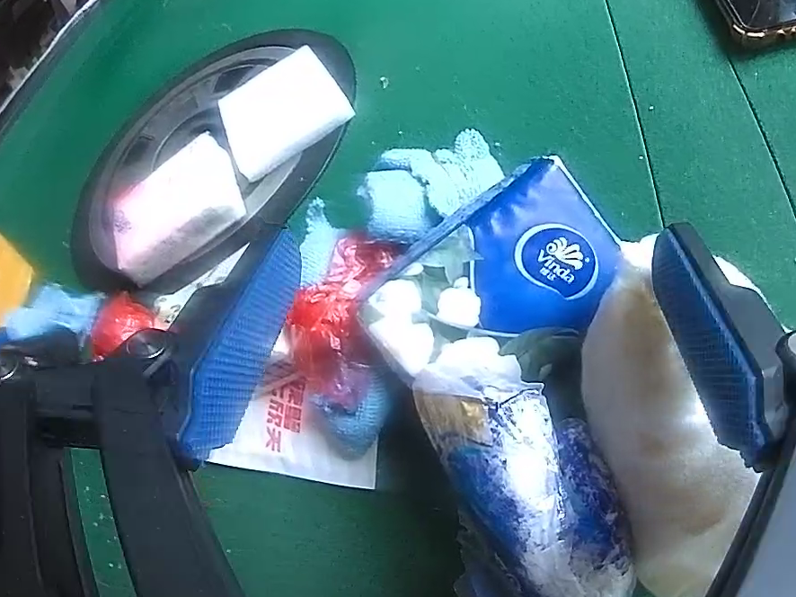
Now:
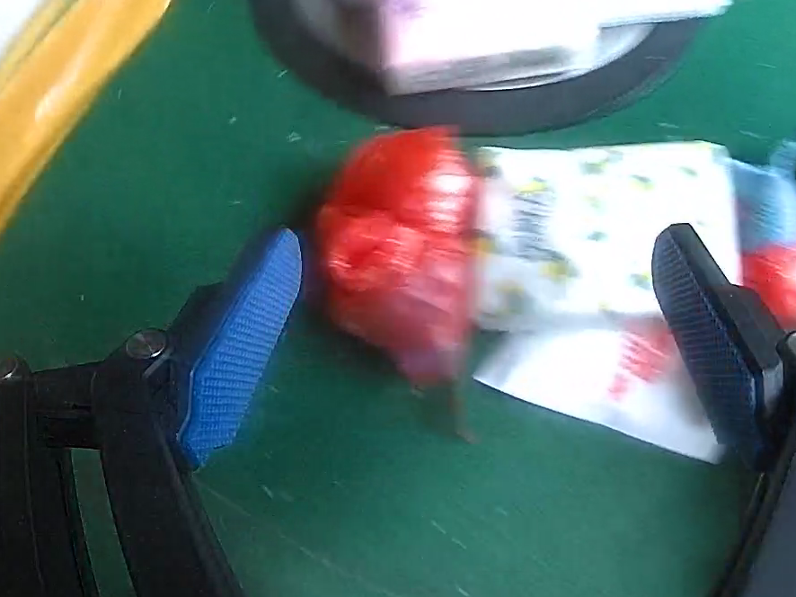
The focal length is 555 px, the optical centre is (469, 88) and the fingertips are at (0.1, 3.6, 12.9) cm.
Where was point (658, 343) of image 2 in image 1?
[292, 398]
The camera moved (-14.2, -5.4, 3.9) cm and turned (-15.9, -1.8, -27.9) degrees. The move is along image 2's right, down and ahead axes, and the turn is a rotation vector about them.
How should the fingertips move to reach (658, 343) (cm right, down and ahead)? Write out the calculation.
Same point in image 1: (292, 398)
Lens distortion: too large to triangulate
Depth by eye ≈ 14.4 cm
Right of the camera ≈ 5.6 cm
Down from the camera ≈ 7.5 cm
From the fingertips = (right, down, depth) - fingertips = (5.6, 7.5, 14.4) - (0.1, 3.6, 12.9) = (5.5, 3.9, 1.5) cm
Is that point where the fingertips would close? no
